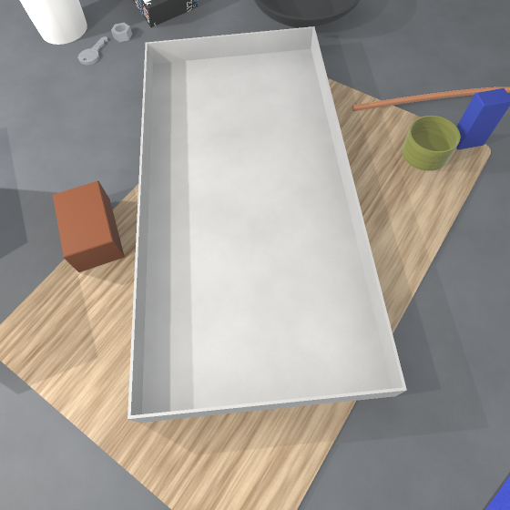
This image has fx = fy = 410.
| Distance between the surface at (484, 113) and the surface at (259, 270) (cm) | 23.3 |
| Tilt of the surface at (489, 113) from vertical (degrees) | 0 |
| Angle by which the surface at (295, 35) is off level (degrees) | 90 |
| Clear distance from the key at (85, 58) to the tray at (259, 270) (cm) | 6.5 |
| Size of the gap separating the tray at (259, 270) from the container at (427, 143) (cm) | 6.0 |
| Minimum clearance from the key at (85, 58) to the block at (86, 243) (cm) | 19.5 |
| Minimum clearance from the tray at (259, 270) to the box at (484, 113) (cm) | 11.0 |
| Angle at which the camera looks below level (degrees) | 63 |
